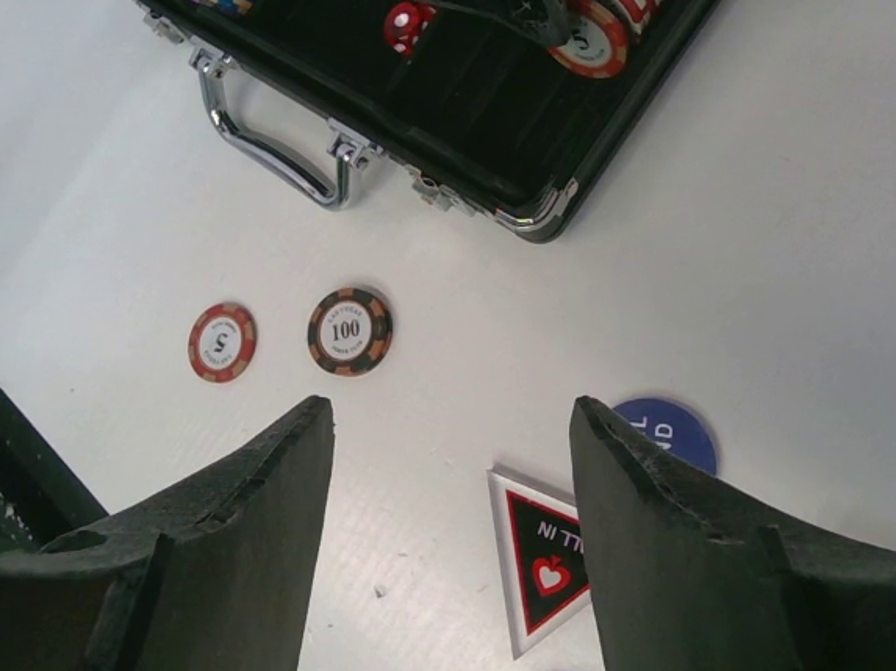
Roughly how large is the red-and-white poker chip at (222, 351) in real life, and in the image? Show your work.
Physical span ≈ 4.0 cm
Endpoints: (222, 304), (222, 382)
Span in the image = 382 − 304 = 78 px
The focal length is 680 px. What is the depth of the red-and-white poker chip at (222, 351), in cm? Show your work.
Depth = focal length × physical span / span in the image = 680 × 4.0 / 78 = 34.9 cm
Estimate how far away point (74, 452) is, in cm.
36.4
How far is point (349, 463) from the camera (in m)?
0.30
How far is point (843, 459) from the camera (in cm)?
23.1
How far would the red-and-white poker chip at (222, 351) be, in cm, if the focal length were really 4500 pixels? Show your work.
Depth = focal length × physical span / span in the image = 4500 × 4.0 / 78 = 230.8 cm
